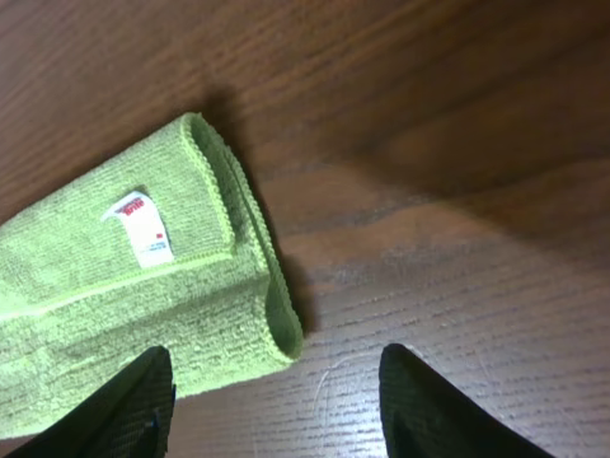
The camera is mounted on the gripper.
* **the spot at <402, 249> depth value:** 153 millimetres
* **the spot at <423, 140> distance from viewpoint:** 147 millimetres
* **the spot at <423, 140> / the spot at <395, 232> distance:** 34 millimetres
* **range the spot at <402, 249> to the spot at <427, 423>:** 88 millimetres
* **the spot at <421, 426> ↔ the spot at <553, 351> distance:** 88 millimetres
* **depth of the spot at <553, 351>:** 138 millimetres
